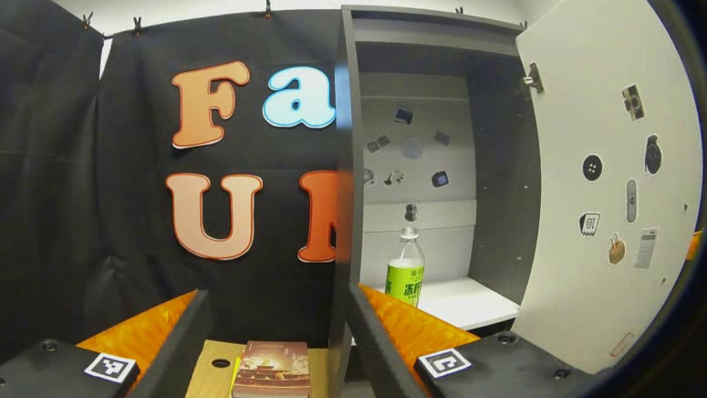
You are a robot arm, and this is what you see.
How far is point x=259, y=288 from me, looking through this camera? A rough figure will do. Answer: 88 centimetres
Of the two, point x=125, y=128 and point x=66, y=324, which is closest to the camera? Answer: Point x=66, y=324
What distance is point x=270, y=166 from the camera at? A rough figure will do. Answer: 86 centimetres
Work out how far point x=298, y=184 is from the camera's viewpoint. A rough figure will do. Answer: 87 centimetres
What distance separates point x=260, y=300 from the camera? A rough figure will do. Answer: 89 centimetres
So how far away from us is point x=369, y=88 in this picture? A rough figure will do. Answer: 74 centimetres
